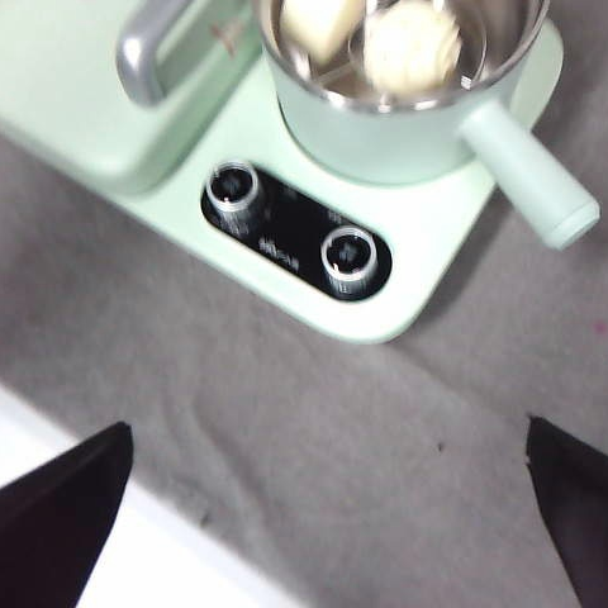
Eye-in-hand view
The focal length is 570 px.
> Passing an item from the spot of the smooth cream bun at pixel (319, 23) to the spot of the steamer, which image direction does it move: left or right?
right
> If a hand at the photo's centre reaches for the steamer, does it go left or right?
right
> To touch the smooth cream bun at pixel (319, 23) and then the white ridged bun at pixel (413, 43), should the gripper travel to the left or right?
right
